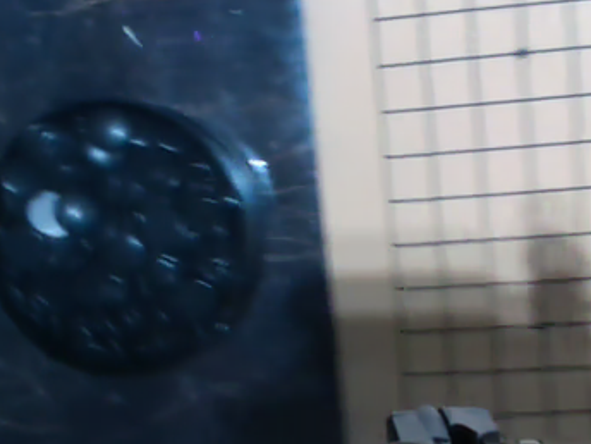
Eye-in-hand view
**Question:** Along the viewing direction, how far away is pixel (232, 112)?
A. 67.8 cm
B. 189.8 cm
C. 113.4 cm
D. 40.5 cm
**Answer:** D. 40.5 cm

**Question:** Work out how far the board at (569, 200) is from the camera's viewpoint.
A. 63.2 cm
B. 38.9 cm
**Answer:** B. 38.9 cm

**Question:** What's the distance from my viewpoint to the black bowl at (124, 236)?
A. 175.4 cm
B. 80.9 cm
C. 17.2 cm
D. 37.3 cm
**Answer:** D. 37.3 cm

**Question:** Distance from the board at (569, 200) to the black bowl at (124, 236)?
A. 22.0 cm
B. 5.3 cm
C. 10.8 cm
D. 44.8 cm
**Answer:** A. 22.0 cm

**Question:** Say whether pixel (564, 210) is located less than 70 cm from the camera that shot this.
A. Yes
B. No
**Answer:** A. Yes

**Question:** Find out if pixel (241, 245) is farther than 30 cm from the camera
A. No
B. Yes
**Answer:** B. Yes

